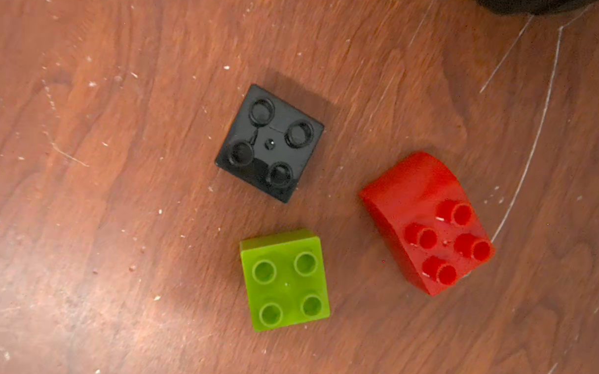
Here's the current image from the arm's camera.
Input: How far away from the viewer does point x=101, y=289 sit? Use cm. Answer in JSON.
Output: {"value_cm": 13.2}
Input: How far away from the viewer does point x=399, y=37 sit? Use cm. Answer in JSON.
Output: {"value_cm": 15.3}
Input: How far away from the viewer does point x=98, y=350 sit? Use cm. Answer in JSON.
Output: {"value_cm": 13.3}
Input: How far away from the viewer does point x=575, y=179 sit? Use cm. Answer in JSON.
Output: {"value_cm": 17.6}
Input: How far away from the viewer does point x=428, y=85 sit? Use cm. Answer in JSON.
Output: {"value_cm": 15.7}
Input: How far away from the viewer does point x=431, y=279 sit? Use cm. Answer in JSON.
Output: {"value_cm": 14.2}
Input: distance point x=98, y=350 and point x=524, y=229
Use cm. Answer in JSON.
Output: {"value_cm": 20.4}
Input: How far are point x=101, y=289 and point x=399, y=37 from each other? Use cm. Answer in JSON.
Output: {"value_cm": 16.3}
